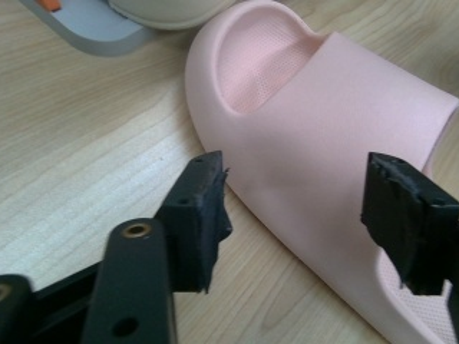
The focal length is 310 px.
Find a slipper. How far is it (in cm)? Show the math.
Position in the image: (303, 103)
Edge pixels: (279, 237), (424, 82)
Size in the image = √((424 - 279)² + (237 - 82)²) = 212 px
Actual size ≈ 10.5 cm
Depth = focal length · actual size / size in the image = 310 · 10.5 / 212 = 15.4 cm
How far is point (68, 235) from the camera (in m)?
0.138
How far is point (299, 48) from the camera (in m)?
0.195
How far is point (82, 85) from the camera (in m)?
0.164
